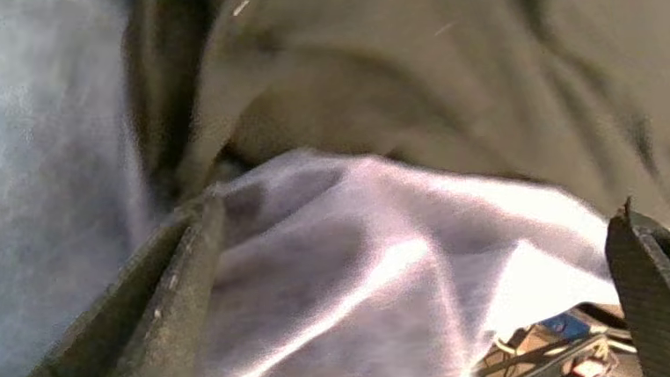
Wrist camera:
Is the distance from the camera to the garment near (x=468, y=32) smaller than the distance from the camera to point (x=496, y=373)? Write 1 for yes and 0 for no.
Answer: 1
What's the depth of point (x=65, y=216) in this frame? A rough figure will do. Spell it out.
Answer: Fifteen centimetres.
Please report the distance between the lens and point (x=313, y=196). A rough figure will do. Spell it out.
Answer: Seventeen centimetres.
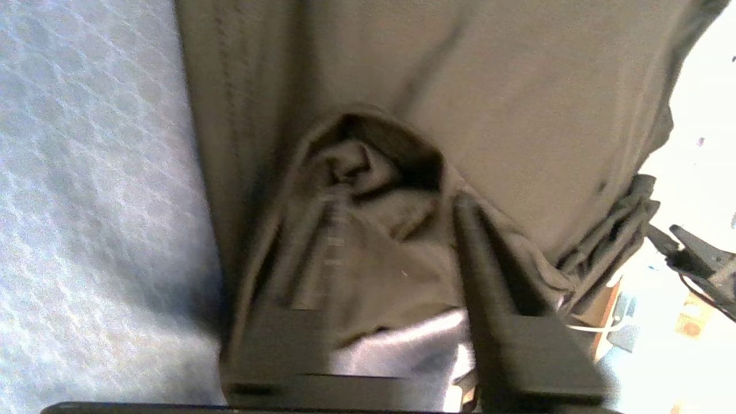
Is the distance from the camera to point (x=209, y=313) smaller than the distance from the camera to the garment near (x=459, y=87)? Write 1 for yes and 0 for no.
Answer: 1
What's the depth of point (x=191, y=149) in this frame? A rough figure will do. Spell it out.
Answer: Thirteen centimetres.
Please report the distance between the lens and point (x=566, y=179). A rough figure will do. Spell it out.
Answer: Thirty-five centimetres.
